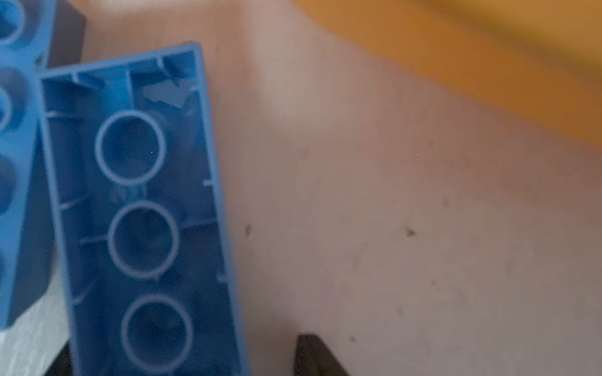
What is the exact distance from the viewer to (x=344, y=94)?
104 mm

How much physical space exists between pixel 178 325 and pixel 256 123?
4.4 cm

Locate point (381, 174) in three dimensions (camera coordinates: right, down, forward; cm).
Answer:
(1.7, -0.4, 10.7)

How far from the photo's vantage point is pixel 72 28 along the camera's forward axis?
0.084 metres

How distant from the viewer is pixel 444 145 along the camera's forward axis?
109mm

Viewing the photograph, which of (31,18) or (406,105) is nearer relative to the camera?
(31,18)

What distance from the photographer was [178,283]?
0.282ft

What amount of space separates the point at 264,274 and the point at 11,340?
6.2 cm

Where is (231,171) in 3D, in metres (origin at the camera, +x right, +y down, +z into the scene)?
(-0.017, -0.004, 0.101)

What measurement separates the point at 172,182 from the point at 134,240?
0.042ft

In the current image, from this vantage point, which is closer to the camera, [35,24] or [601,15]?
[601,15]

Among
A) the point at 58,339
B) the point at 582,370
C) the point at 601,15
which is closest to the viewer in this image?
the point at 601,15

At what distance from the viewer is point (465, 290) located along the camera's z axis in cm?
11.3

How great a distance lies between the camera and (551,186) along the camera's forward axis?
0.114 meters

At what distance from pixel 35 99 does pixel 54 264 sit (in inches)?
1.57

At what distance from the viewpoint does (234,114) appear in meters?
0.100

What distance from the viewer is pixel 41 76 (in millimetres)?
71

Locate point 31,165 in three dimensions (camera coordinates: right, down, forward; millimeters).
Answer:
(-52, -3, 76)

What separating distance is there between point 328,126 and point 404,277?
3.6cm

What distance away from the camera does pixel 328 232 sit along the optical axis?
107mm

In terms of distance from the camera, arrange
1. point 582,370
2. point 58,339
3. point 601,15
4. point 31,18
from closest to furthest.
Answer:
1. point 601,15
2. point 31,18
3. point 58,339
4. point 582,370

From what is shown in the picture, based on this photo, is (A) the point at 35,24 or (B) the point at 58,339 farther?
(B) the point at 58,339

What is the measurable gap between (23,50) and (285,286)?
0.075m
